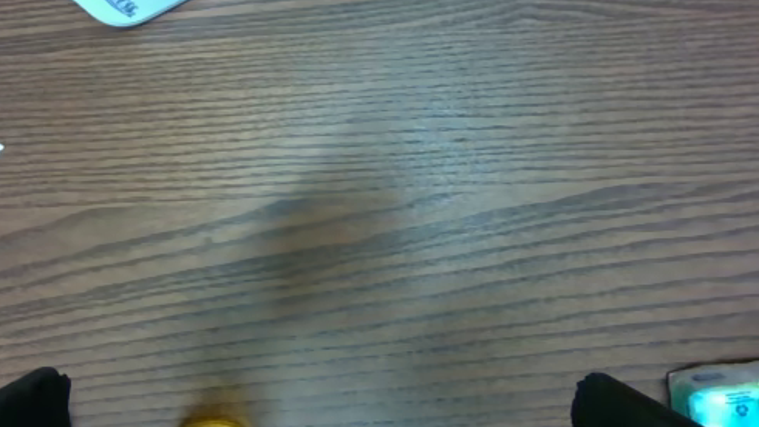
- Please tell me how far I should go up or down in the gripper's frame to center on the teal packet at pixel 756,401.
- 0.086m down
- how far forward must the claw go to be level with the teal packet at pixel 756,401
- 0.084m
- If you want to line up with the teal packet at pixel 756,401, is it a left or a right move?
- right
